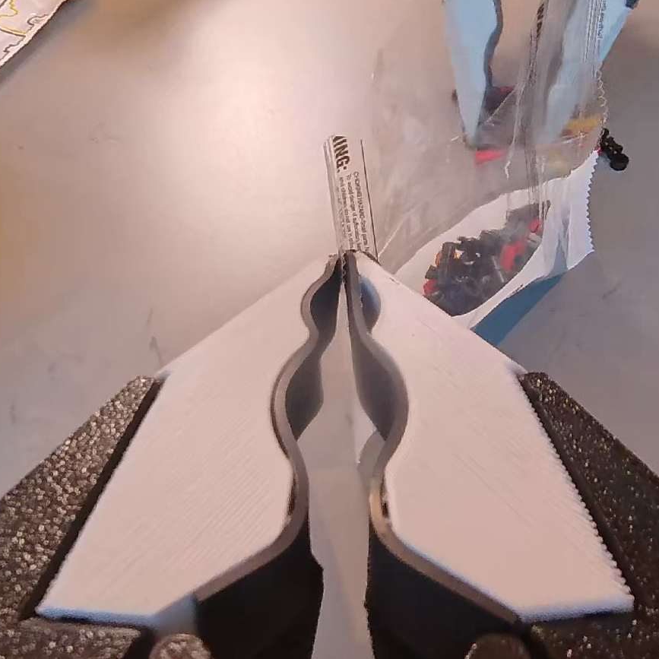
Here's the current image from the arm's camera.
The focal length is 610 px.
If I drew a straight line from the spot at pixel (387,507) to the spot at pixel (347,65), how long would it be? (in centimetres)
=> I get 29.6 centimetres.
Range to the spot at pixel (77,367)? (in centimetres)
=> Looks like 22.7 centimetres.
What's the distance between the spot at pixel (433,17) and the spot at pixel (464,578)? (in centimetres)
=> ~31.6 centimetres
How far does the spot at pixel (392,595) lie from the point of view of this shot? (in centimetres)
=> The spot at pixel (392,595) sits about 7.5 centimetres away.
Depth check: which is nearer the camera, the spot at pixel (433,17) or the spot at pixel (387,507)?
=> Going with the spot at pixel (387,507).
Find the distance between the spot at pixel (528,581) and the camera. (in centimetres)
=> Around 6.6 centimetres.
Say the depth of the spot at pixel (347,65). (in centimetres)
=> The camera is 32.4 centimetres from the spot at pixel (347,65).
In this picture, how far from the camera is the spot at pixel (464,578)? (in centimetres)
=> Its depth is about 6.7 centimetres.
